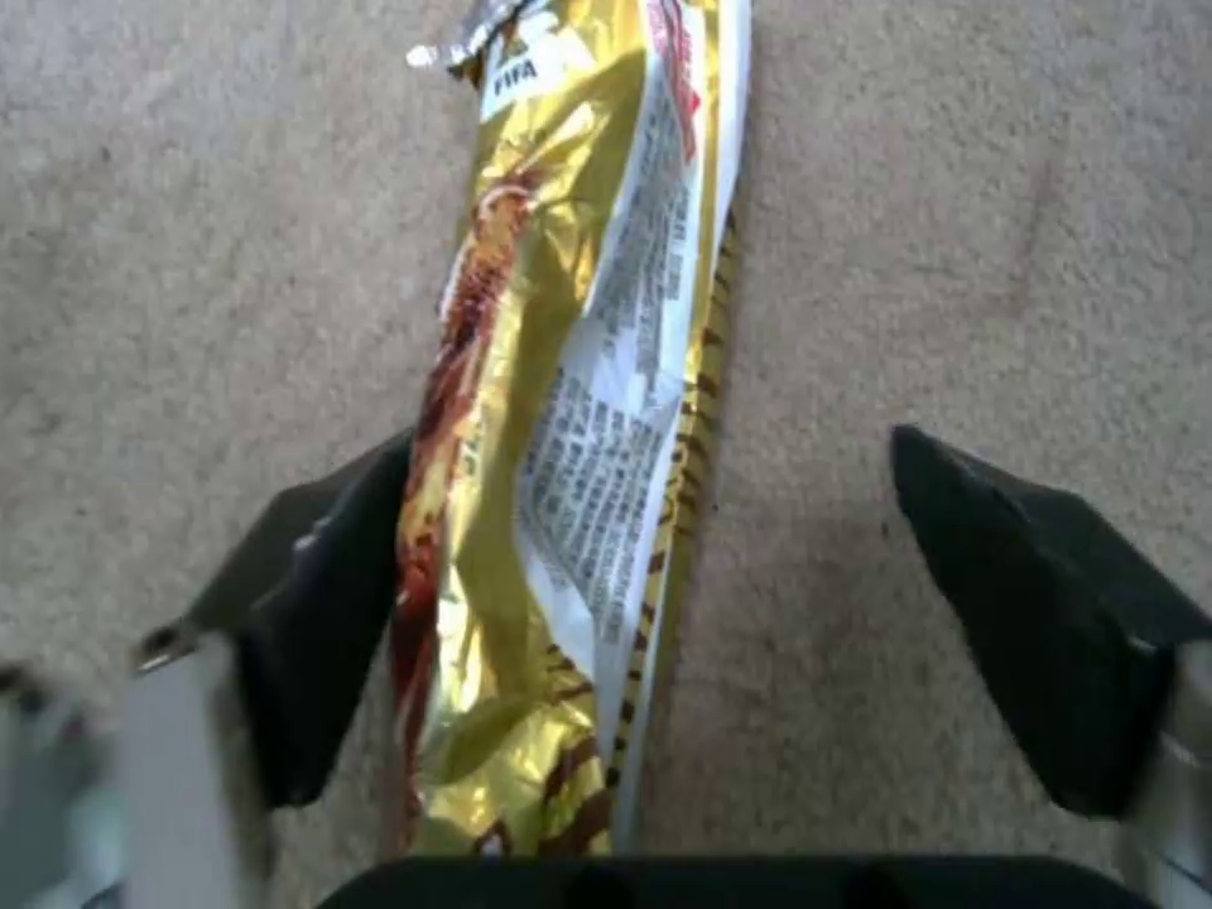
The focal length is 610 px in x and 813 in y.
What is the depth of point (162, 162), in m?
0.137
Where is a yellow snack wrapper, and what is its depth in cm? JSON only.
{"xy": [562, 446], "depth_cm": 9.5}
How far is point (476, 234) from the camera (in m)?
0.101
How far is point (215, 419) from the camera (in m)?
0.118
